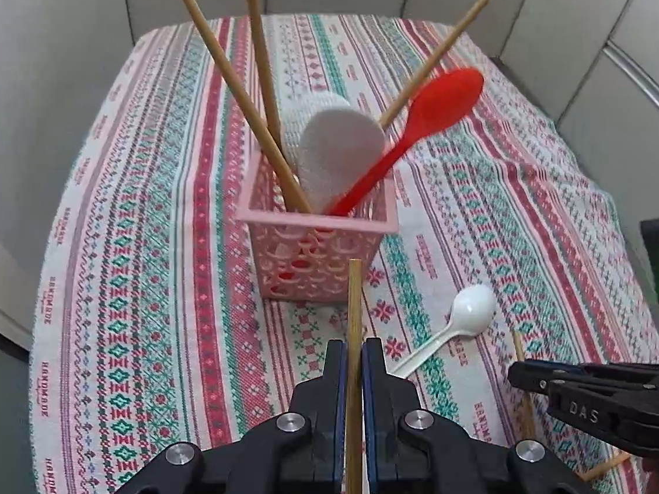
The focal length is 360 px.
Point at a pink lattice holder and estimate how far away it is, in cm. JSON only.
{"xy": [302, 253], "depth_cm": 19.5}
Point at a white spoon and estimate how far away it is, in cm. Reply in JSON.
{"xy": [474, 303], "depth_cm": 25.9}
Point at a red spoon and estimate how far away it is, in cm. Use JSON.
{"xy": [448, 95], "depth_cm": 15.6}
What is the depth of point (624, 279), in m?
0.319
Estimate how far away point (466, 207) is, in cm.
32.4
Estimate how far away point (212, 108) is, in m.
0.349
